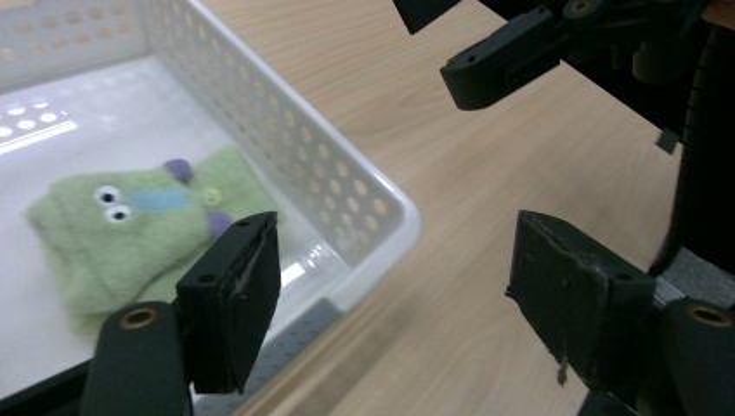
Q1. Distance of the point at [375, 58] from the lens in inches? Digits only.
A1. 15.4

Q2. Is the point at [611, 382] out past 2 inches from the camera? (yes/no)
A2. Yes.

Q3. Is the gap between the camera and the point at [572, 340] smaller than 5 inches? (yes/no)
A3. Yes.

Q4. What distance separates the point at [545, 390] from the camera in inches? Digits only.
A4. 9.3

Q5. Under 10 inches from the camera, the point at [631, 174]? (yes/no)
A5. No.

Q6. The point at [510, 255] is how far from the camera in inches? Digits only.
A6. 11.4

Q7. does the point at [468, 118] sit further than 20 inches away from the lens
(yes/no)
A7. No.

